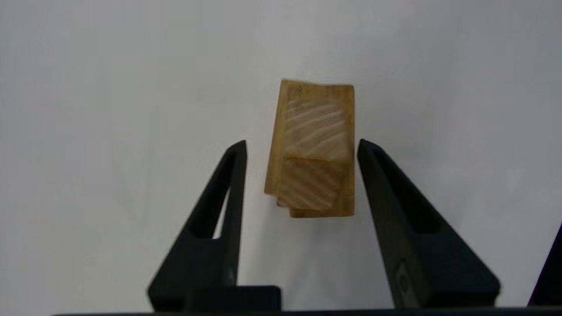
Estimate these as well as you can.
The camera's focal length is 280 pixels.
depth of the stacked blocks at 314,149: 4.6 inches
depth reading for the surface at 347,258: 6.6 inches
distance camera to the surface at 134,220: 7.0 inches
